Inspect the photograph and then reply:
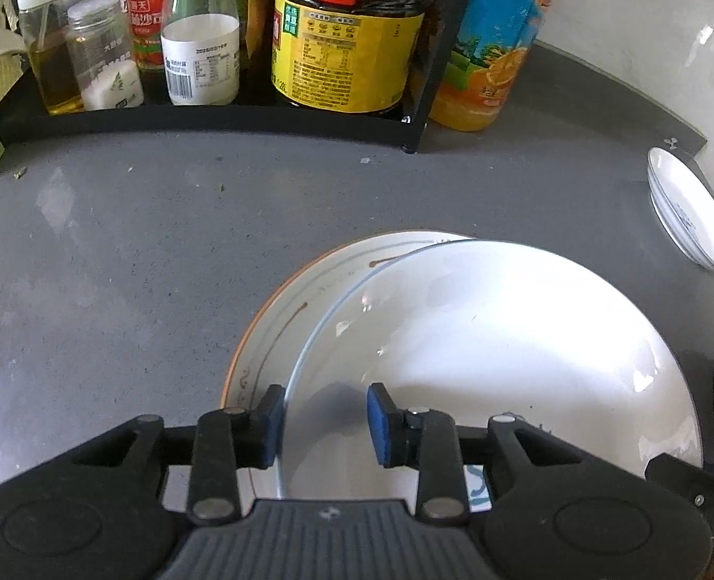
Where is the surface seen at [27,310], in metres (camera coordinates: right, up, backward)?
(-0.190, -0.010, -0.167)

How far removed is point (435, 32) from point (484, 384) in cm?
21.0

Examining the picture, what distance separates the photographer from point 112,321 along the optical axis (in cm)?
17.8

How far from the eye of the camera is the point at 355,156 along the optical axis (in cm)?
26.0

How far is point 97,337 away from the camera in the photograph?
0.172 m

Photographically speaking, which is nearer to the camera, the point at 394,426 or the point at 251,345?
the point at 394,426

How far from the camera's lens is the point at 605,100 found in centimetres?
40.4

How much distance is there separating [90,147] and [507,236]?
0.306 meters

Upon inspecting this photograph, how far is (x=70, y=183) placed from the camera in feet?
0.685

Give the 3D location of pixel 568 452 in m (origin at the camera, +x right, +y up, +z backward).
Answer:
(0.048, -0.035, -0.073)

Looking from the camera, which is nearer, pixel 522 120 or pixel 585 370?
pixel 585 370

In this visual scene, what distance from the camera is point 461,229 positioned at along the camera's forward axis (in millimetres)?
250

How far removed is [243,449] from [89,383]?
0.401ft

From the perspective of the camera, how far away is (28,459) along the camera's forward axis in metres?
0.133

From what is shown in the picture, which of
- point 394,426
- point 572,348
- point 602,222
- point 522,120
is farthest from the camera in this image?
point 522,120

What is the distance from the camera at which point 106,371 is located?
0.545 ft

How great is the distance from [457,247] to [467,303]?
0.084 ft

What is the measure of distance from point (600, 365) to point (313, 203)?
0.187 metres

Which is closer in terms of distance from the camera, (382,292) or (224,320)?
(382,292)

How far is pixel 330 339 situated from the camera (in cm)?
14.6

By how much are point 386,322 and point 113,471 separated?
118mm

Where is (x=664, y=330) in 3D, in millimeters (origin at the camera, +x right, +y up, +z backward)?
(263, -32, -257)

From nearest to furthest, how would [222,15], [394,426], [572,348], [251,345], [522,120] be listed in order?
[394,426]
[251,345]
[572,348]
[222,15]
[522,120]
